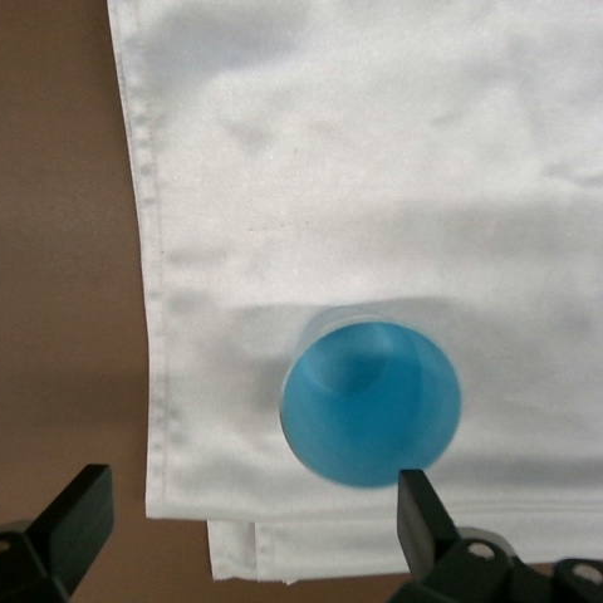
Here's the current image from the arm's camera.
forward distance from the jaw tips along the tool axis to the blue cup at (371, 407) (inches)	4
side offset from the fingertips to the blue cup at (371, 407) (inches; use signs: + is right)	+2
